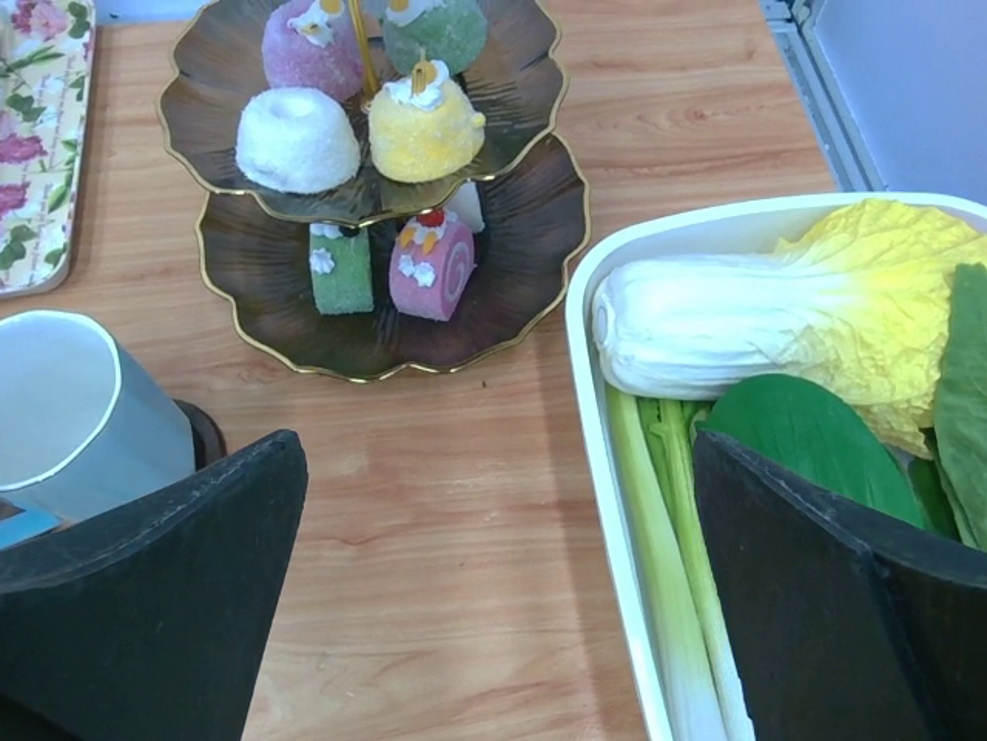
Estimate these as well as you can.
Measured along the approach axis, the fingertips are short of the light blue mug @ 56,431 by 9.7 cm.
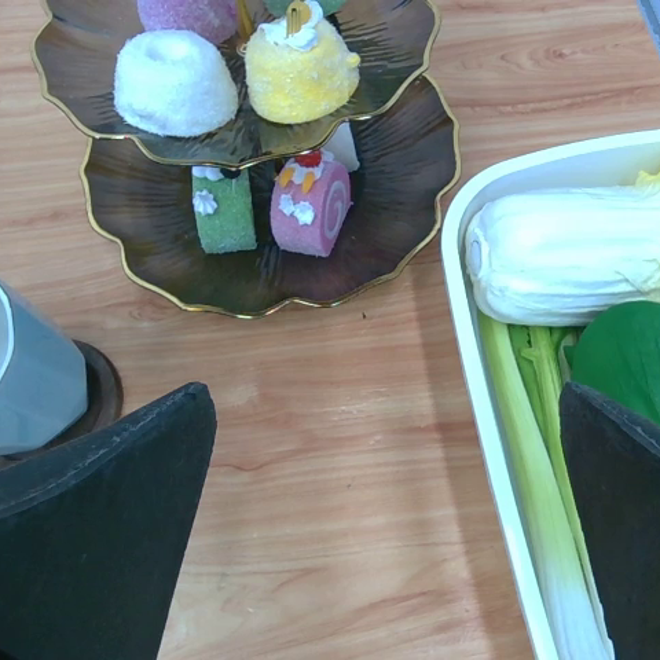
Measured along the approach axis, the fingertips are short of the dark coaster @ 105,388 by 11.7 cm.
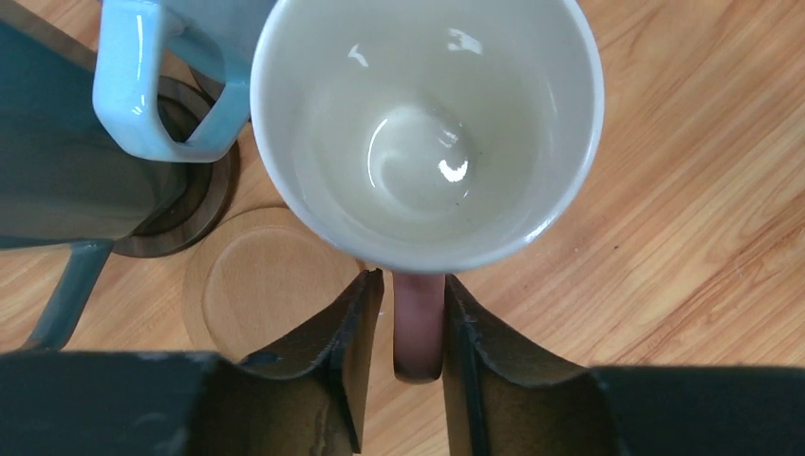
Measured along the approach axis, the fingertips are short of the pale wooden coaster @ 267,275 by 2.9 cm.
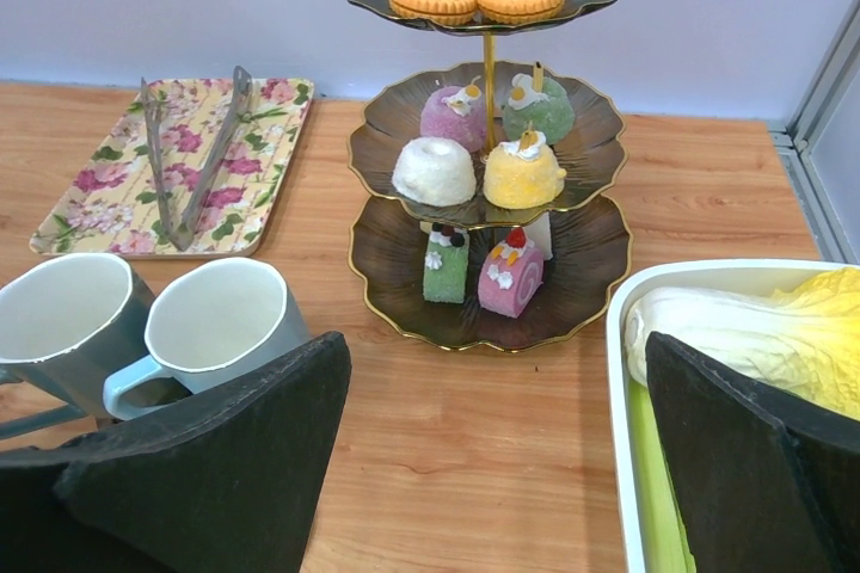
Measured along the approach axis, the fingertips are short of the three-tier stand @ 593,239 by 25.2 cm.
